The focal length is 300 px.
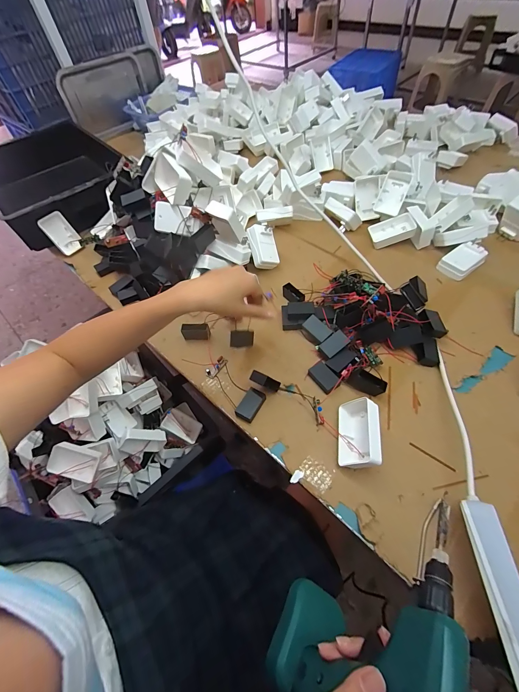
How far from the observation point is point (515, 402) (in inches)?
17.64

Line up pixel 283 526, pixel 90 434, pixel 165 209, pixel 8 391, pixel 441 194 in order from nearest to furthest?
pixel 8 391 → pixel 283 526 → pixel 165 209 → pixel 90 434 → pixel 441 194

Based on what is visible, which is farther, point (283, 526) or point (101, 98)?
point (101, 98)

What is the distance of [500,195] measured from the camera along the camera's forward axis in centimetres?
65.5

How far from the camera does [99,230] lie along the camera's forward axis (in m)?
0.732

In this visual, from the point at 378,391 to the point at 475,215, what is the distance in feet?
1.668

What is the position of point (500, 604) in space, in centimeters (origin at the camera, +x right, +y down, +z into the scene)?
(23.7, 25.4, 29.2)

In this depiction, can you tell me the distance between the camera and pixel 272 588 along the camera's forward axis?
17.63 inches

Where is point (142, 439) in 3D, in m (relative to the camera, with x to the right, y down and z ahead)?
(-0.255, 0.203, 0.646)

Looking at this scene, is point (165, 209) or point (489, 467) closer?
point (489, 467)

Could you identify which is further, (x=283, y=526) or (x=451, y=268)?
(x=451, y=268)

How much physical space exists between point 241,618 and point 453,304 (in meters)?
0.630

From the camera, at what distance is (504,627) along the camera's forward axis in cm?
28.4

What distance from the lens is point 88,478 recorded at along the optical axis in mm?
590

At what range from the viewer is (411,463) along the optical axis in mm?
415

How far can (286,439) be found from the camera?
1.462ft

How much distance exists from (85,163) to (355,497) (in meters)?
1.313

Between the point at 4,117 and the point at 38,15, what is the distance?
49.8 centimetres

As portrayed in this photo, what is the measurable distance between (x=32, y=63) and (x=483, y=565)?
1775mm

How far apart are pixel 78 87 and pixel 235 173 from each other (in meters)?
0.690

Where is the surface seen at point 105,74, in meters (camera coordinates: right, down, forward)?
(-0.530, -0.935, 1.024)

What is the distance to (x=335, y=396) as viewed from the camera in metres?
0.468

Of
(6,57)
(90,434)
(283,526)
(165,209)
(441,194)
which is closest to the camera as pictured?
(283,526)
